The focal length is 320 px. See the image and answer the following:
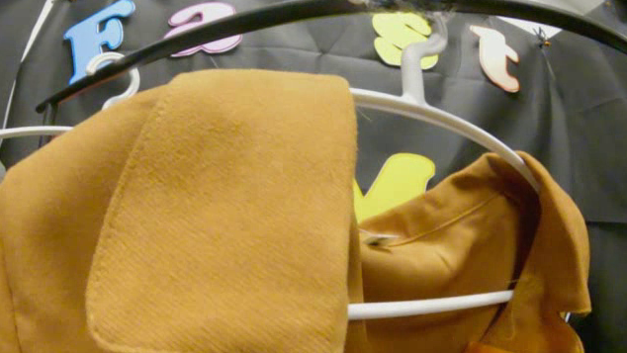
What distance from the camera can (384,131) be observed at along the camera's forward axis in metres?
0.670

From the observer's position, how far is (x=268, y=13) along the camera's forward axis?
0.495 feet

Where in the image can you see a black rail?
(492, 5)

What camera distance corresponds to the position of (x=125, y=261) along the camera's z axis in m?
0.052

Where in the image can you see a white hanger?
(443, 124)

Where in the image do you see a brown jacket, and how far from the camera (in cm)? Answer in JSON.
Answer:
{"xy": [216, 213], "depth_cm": 6.3}

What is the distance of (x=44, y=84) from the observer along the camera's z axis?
0.593 metres

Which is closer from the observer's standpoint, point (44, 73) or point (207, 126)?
point (207, 126)

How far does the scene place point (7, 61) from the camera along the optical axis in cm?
50.8

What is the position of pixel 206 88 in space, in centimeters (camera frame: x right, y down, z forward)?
(-2.8, -2.9, 8.1)

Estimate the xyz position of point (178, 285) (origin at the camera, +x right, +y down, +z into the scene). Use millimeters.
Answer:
(-25, 23, 52)

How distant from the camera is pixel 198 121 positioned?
0.073m

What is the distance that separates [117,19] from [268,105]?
925mm

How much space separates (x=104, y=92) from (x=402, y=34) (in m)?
0.767

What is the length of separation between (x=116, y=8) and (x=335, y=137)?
3.232 ft

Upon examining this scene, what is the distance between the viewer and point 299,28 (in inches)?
28.10

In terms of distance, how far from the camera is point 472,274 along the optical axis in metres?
0.145

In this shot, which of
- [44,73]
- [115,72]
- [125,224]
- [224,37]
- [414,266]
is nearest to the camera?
[125,224]

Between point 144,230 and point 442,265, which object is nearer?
point 144,230
